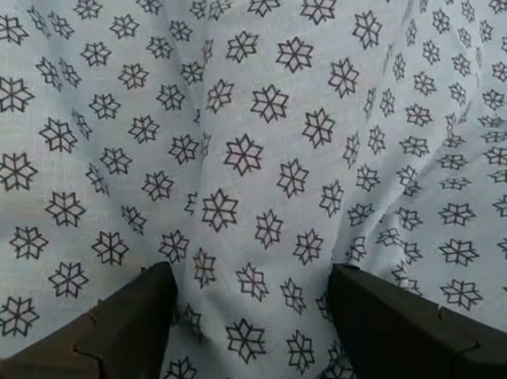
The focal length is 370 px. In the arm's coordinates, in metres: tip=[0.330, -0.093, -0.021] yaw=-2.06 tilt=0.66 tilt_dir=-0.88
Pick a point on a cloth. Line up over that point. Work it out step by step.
Cloth: pixel (278, 172)
Where the gripper would land: (246, 274)
Gap right in the image ≈ 0.003 m
Gap up in the image ≈ 0.026 m
Image right, in the arm's axes = (cos(yaw), sin(yaw)) = (cos(-2.06), sin(-2.06)) = (-0.470, -0.883)
Image up, in the arm's axes = (-sin(yaw), cos(yaw)) = (0.883, -0.470)
Move = gap right · image right + gap up · image up = 0.003 · (-0.470, -0.883) + 0.026 · (0.883, -0.470) = (0.022, -0.015) m
Target = tip + move = (0.330, -0.093) + (0.022, -0.015) = (0.352, -0.108) m
Length of the move = √(0.022² + (-0.015)²) = 0.027 m
Lined up already (within 0.02 m)? 0.027 ≥ 0.02, so no
